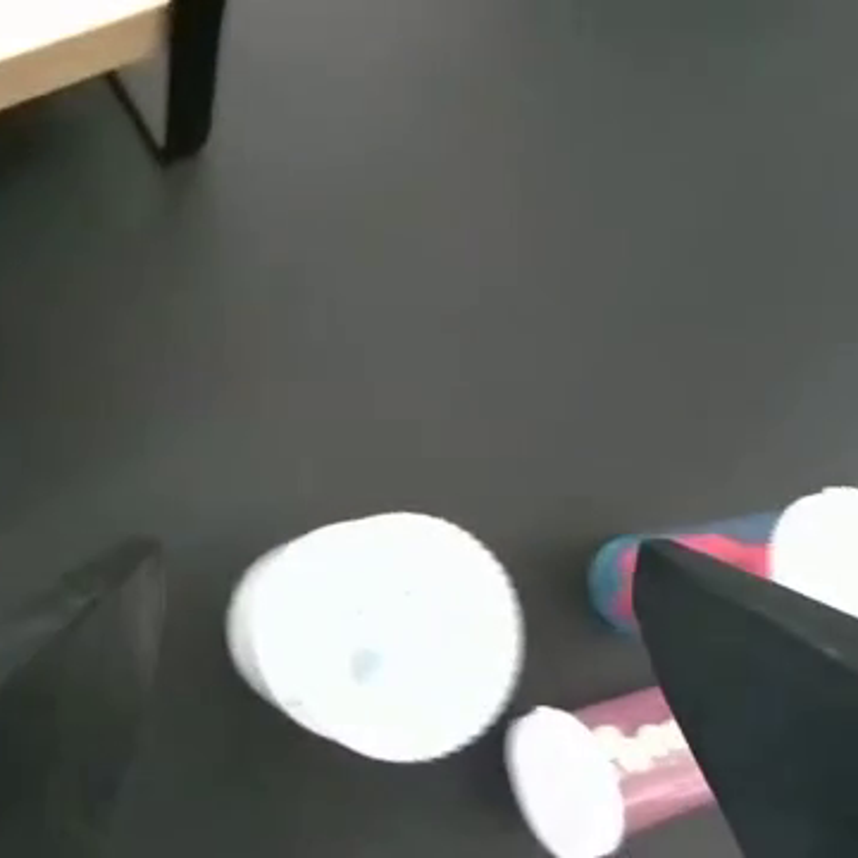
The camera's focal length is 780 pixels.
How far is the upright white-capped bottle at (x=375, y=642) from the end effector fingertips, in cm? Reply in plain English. Straight-line range from the fingertips to the upright white-capped bottle at (x=375, y=642): 1.4 cm.
